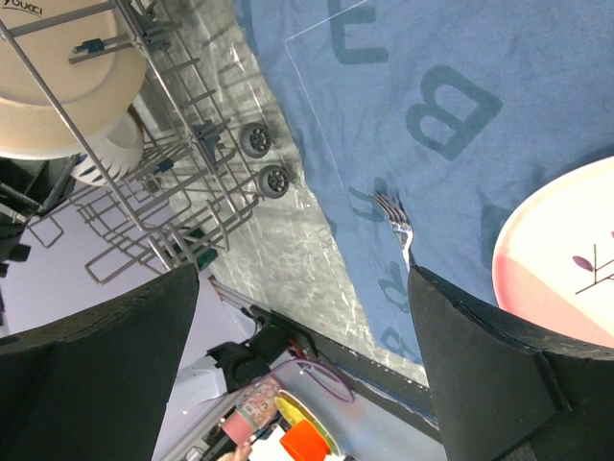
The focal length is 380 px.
which way to nudge the arm for the metal fork at [395, 213], left or right
Right
What forward distance along the gripper's axis separates the fingertips from the metal fork at [395, 213]?
About 129 millimeters
